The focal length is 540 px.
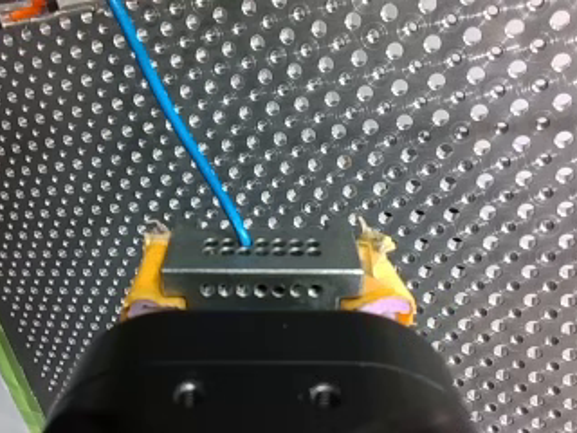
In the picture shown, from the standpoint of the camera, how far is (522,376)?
36.5 centimetres

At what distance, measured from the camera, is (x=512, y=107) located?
294 mm

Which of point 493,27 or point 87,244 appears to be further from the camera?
point 87,244

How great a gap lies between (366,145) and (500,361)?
170 mm

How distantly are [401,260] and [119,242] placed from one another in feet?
0.770

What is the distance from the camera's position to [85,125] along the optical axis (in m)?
0.405

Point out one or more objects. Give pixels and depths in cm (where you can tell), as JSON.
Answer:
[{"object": "table", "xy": [464, 136], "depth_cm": 31.0}, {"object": "connector", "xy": [262, 262]}, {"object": "blue cable", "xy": [174, 118]}]

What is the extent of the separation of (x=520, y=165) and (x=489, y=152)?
1.7 cm

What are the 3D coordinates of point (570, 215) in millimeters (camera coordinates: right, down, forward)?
(155, 0, 309)

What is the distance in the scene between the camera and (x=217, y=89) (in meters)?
0.351

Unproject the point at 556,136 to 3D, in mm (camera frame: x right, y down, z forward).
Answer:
(140, -42, 293)

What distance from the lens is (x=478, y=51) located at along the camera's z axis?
0.290 meters

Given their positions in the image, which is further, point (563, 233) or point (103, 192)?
point (103, 192)

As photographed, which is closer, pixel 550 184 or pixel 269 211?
pixel 550 184

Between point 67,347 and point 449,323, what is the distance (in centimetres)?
38.3

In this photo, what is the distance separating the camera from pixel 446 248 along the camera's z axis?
0.343 m

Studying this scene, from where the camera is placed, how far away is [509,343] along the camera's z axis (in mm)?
358

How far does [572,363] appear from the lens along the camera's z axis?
13.65 inches
